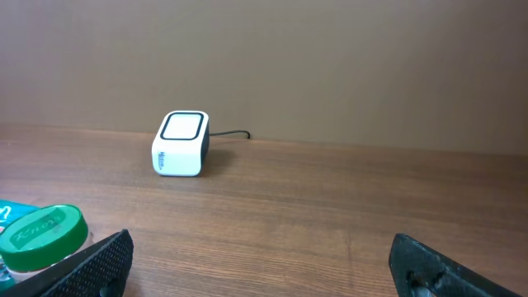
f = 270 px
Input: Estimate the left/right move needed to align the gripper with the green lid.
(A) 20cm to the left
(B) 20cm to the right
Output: A
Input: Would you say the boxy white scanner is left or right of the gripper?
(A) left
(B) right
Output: A
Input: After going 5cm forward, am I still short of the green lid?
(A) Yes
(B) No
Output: A
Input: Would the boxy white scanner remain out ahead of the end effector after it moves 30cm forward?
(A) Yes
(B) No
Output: A
